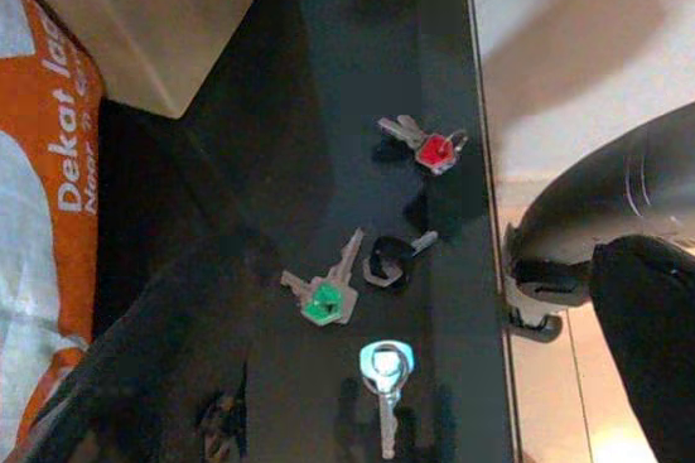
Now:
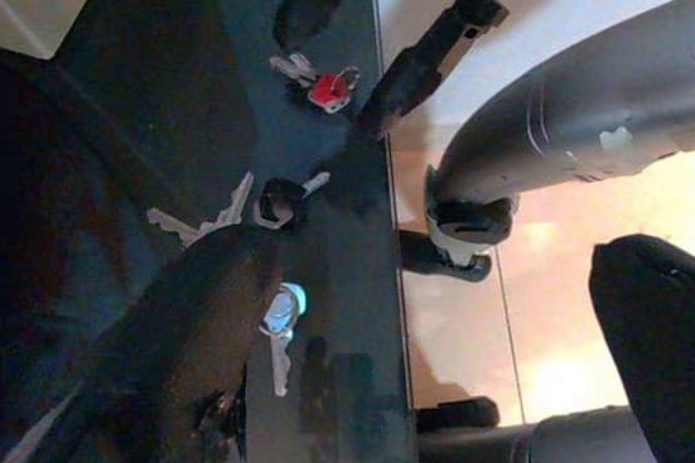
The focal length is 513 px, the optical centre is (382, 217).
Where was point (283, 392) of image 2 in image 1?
[389, 460]
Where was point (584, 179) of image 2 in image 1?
[684, 245]
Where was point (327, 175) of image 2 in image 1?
[435, 235]
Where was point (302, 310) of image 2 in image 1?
[410, 370]
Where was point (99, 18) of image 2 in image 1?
[220, 81]
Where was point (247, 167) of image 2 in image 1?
[356, 225]
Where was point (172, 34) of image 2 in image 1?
[285, 96]
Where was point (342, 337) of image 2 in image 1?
[450, 404]
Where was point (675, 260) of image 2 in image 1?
on the gripper
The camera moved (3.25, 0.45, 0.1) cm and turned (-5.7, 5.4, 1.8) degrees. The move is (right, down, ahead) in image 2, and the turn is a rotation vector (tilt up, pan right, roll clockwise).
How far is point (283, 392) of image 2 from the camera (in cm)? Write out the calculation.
Match in image 1: (389, 460)
Lens distortion: small
With the camera's turn undone = (389, 460) rotated by (5.7, -5.4, -1.8) degrees = (348, 401)
Disparity in x = 348 - 283 = 65 px
Pixels from centre = 348 - 382 = -34 px
Depth = (focal length * move right - pixels from centre * move ahead) / disparity = (513 * 3.25 - (-34) * 0.1) / 65 = (1667.25 - (-3.4)) / 65 = 1670.65 / 65 = 25.7 cm
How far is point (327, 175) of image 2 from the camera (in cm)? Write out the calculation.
Match in image 1: (435, 235)
Lens distortion: small
With the camera's turn undone = (435, 235) rotated by (5.7, -5.4, -1.8) degrees = (386, 183)
Disparity in x = 386 - 327 = 59 px
Pixels from centre = 386 - 382 = 4 px
Depth = (focal length * move right - pixels from centre * move ahead) / disparity = (513 * 3.25 - 4 * 0.1) / 59 = (1667.25 - 0.4) / 59 = 1666.85 / 59 = 28.3 cm
